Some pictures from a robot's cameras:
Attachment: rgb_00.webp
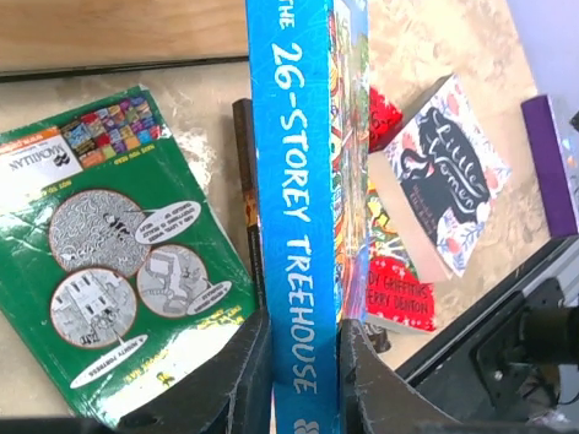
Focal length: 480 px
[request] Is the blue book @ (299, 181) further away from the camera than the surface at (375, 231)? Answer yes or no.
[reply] No.
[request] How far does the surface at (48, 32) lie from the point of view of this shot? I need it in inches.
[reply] 12
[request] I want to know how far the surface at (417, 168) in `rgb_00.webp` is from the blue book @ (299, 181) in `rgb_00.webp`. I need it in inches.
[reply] 12
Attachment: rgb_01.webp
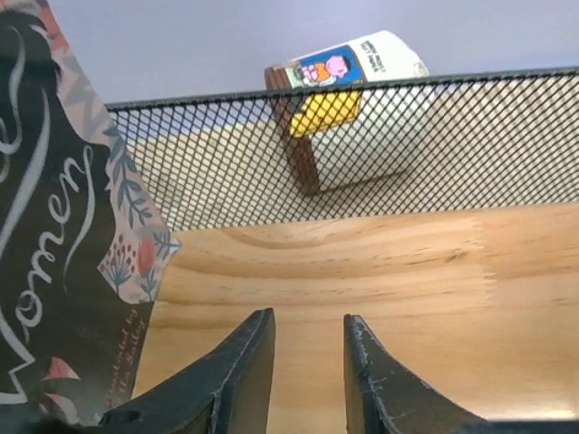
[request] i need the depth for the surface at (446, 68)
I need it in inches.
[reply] 19
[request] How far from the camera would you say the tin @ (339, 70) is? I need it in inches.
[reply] 15
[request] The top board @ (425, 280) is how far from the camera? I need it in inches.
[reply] 8
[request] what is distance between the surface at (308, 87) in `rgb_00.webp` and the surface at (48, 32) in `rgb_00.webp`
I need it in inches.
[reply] 10
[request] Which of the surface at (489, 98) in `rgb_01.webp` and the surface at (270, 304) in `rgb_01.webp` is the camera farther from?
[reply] surface at (270, 304) in `rgb_01.webp`
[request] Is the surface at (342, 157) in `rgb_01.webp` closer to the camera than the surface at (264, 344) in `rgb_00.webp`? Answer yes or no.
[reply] No.
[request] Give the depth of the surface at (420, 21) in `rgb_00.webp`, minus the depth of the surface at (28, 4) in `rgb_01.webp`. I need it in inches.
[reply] 16
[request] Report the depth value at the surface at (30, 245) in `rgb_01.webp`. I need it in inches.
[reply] 6
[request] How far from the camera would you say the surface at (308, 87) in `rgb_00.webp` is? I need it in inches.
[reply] 4
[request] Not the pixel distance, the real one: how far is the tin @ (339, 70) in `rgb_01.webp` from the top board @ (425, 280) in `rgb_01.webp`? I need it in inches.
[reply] 9
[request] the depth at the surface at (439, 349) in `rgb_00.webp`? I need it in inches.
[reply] 18
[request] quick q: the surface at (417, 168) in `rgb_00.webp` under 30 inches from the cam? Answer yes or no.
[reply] Yes.
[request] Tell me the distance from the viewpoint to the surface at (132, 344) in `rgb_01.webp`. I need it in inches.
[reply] 8
